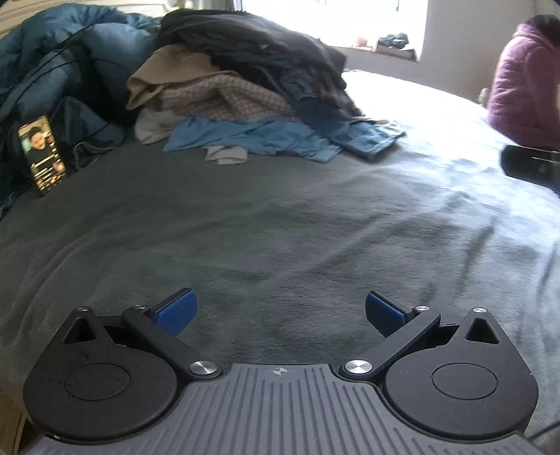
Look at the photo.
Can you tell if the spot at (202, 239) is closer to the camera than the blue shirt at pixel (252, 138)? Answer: yes
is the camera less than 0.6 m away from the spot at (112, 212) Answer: yes
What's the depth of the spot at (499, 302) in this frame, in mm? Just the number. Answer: 188
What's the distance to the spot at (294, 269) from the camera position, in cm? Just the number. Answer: 22.9
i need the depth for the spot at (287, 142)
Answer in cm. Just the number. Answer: 43.9
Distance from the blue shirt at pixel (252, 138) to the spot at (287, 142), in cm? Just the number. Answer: 6.1
